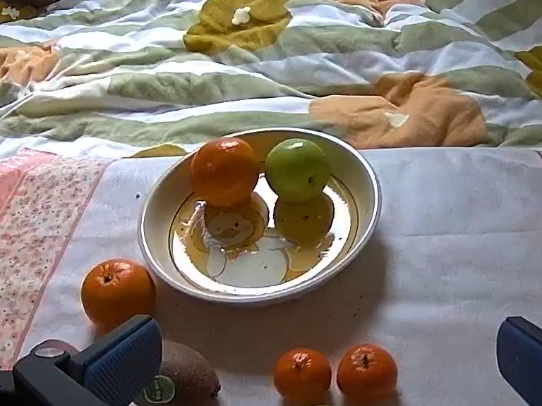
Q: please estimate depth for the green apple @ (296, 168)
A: 435 mm
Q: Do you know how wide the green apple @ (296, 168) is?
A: 53 mm
